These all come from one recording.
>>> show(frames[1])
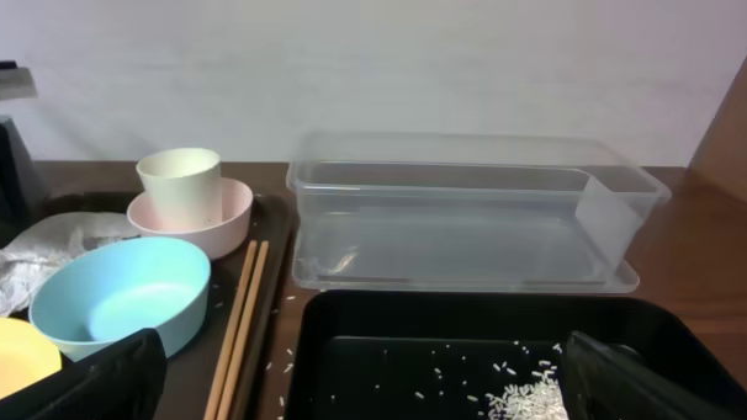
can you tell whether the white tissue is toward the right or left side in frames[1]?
left

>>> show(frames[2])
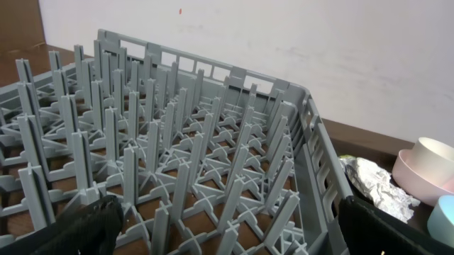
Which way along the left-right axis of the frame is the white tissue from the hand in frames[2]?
right

